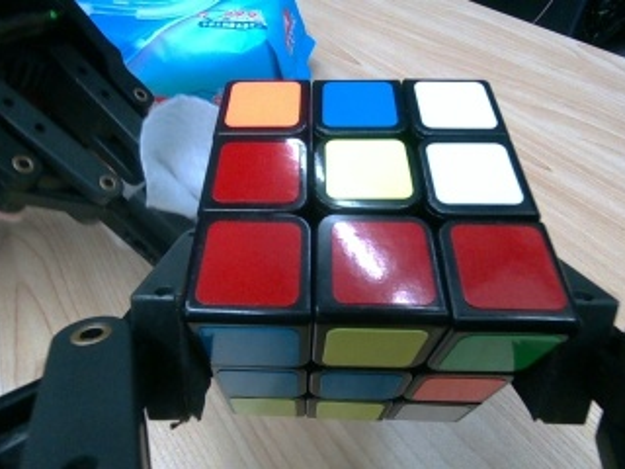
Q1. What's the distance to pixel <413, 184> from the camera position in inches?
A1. Roughly 2.6 in.

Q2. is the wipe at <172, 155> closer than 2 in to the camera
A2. No.

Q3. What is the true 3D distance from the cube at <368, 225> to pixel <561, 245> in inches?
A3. Roughly 7.7 in.

